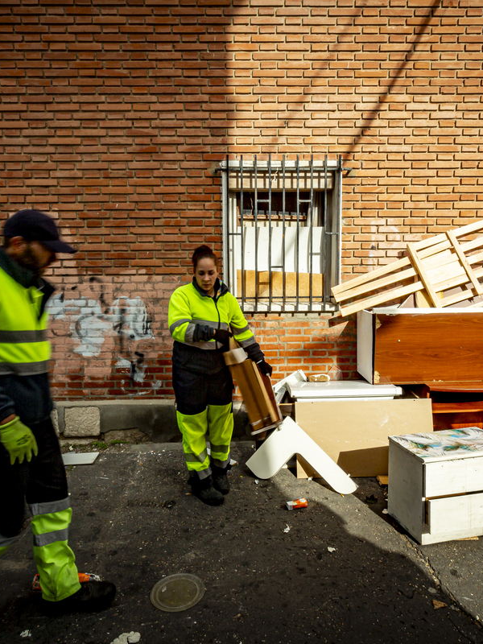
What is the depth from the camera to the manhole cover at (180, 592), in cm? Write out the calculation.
Opposite edges: (150, 592), (204, 592)
Real size across the line of sight ~ 30.5 cm
Size in the image = 204 - 150 = 54 px
Focal length ~ 420 px
Distance = focal length * real size / size in the image = 420 * 30.5 / 54 = 237.2 cm
